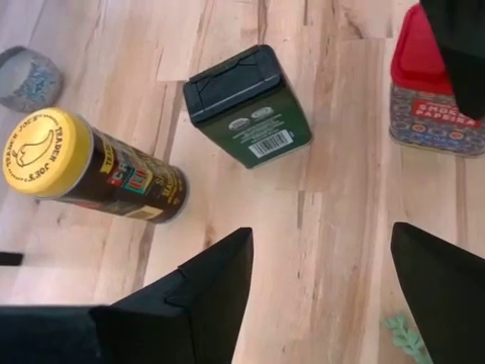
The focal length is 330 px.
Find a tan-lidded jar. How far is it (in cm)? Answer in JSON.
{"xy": [69, 165], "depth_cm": 16.5}
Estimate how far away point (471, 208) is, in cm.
20.7
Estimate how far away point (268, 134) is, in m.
0.217
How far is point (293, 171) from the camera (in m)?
0.245
